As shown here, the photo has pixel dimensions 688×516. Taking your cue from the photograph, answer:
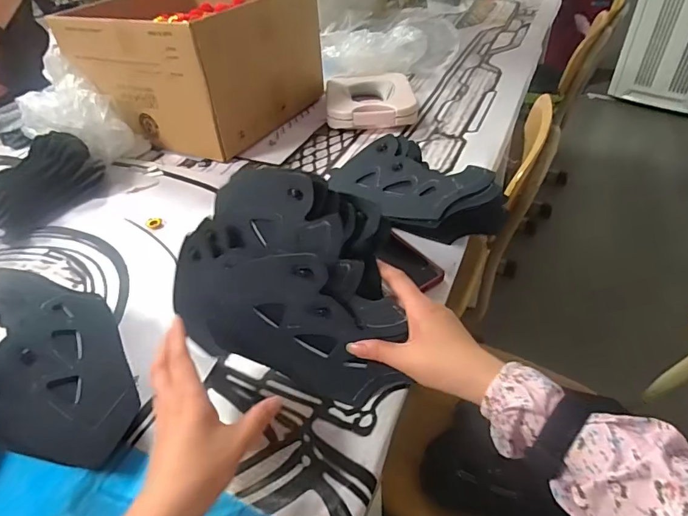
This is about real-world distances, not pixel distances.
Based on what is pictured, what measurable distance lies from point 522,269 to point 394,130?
85.7cm

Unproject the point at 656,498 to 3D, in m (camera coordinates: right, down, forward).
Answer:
(0.185, 0.142, 0.270)

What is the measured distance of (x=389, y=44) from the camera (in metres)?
0.906

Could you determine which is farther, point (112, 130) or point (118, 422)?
point (112, 130)

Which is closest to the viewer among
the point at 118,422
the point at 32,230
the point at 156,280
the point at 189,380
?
the point at 189,380

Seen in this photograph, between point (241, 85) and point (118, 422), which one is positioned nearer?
point (118, 422)

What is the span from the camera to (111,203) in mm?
673

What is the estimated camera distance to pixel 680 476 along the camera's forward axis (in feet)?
0.883

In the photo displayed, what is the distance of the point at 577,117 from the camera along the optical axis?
2077 mm

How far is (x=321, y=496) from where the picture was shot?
14.32 inches

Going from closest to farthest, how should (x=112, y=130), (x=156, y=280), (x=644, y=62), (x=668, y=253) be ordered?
(x=156, y=280) < (x=112, y=130) < (x=668, y=253) < (x=644, y=62)

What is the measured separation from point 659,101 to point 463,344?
1964mm

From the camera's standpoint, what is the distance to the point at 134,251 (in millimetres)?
599

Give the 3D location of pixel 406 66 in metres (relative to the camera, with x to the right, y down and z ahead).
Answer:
(0.129, -0.399, 0.939)

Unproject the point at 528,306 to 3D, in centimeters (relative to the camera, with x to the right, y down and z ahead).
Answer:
(57.9, 15.2, 142.4)

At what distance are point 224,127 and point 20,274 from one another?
1.228 feet

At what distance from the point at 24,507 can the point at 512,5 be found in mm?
1428

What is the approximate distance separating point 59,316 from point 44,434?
118 millimetres

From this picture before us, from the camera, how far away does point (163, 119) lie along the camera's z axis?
737mm

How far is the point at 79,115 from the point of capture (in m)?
0.679

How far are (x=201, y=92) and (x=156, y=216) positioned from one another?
0.648ft

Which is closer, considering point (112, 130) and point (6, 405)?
point (6, 405)

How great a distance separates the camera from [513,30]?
1.103 metres
